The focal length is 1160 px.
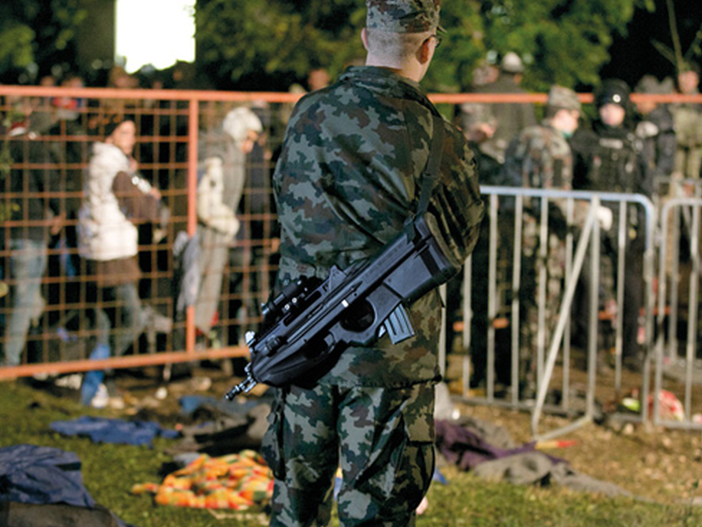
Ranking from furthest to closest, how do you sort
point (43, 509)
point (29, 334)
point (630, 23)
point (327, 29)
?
1. point (630, 23)
2. point (327, 29)
3. point (29, 334)
4. point (43, 509)

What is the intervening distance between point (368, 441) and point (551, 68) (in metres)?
9.78

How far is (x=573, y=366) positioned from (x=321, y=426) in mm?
5743

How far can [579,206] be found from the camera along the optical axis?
27.6ft

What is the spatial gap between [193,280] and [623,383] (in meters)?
3.37

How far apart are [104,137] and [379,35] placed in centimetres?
495

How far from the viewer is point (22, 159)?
8.11 metres

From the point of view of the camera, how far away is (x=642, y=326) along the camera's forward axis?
939 centimetres

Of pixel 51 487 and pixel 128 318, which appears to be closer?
pixel 51 487

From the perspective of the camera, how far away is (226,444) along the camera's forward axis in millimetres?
6590

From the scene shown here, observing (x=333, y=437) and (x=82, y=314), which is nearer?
(x=333, y=437)

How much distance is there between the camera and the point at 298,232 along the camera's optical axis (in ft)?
12.4

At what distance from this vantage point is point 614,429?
25.1ft

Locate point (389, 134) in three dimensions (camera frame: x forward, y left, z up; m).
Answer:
(3.69, -0.12, 0.41)

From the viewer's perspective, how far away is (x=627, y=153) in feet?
29.8

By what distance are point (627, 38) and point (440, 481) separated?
1194 cm

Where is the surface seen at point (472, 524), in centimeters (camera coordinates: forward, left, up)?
(564, -59, -128)

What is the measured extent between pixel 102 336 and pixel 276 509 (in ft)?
15.8

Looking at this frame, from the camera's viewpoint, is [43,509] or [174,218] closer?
[43,509]

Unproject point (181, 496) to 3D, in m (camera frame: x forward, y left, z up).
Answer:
(5.88, 0.86, -1.18)

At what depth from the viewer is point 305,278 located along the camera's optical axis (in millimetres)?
3778

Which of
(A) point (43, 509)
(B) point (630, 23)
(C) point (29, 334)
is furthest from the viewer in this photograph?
(B) point (630, 23)

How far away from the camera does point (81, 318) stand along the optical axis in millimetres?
8383
